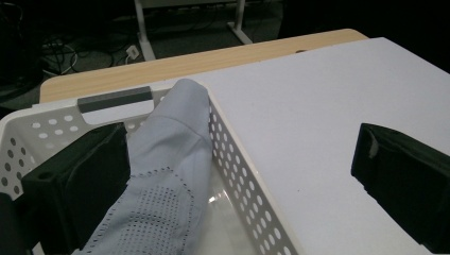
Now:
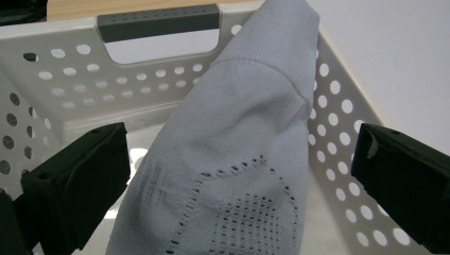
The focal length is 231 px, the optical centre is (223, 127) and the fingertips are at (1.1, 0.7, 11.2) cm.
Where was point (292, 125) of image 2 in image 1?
[194, 151]
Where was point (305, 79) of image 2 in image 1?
[199, 124]
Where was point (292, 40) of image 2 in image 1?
[187, 104]
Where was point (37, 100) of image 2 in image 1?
[35, 151]
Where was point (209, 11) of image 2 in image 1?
[144, 90]
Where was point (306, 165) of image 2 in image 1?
[204, 174]
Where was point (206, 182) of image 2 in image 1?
[132, 180]
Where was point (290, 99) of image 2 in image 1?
[188, 135]
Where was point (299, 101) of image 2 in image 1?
[196, 136]
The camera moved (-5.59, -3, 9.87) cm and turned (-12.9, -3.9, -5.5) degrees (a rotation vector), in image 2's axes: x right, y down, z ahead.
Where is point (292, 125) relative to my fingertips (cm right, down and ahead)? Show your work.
In image 1: (194, 151)
Lens distortion: small
Without the rotation = (194, 151) rotated by (12.9, 3.9, 5.5) degrees = (210, 97)
Shift in x = 210 - 292 = -82 px
Pixels from centre = 210 - 223 = -13 px
Depth = (focal length × move right - pixels from centre × move ahead) / shift = (231 × (-5.59) - (-13) × 9.87) / (-82) = (-1291.29 - (-128.31)) / (-82) = -1162.98 / (-82) = 14.2 cm
Right of the camera = (x - centre x) × depth / focal length = (292 - 223) × 14.2 / 231 = 4.2 cm
Down from the camera = (y - centre y) × depth / focal length = (125 - 127) × 14.2 / 231 = -0.1 cm
Offset = (right, down, depth) - fingertips = (4.2, -0.1, 14.2) - (1.1, 0.7, 11.2) = (3.1, -0.8, 3.0) cm
Would the fingertips close on that exact spot? no
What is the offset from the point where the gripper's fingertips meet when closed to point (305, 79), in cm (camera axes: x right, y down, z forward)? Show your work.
In image 1: (199, 124)
Lens distortion: small
Without the rotation = (199, 124) rotated by (12.9, 3.9, 5.5) degrees = (217, 70)
Shift in x = 217 - 305 = -88 px
Pixels from centre = 217 - 223 = -6 px
Depth = (focal length × move right - pixels from centre × move ahead) / shift = (231 × (-5.59) - (-6) × 9.87) / (-88) = (-1291.29 - (-59.22)) / (-88) = -1232.07 / (-88) = 14.0 cm
Right of the camera = (x - centre x) × depth / focal length = (305 - 223) × 14.0 / 231 = 5.0 cm
Down from the camera = (y - centre y) × depth / focal length = (79 - 127) × 14.0 / 231 = -2.9 cm
Offset = (right, down, depth) - fingertips = (5.0, -2.9, 14.0) - (1.1, 0.7, 11.2) = (3.9, -3.6, 2.8) cm
Would the fingertips close on that exact spot? no
